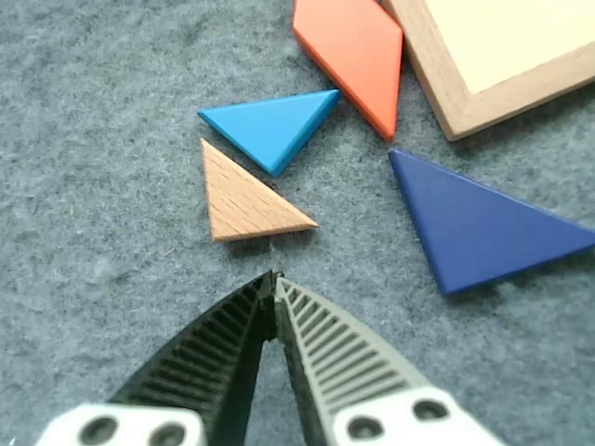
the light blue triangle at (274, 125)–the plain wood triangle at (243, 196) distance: 0.025m
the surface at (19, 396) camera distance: 0.151m
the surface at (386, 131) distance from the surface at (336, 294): 0.054m
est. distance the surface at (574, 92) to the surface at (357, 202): 0.074m
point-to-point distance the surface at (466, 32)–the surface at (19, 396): 0.197m
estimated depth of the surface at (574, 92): 0.130m
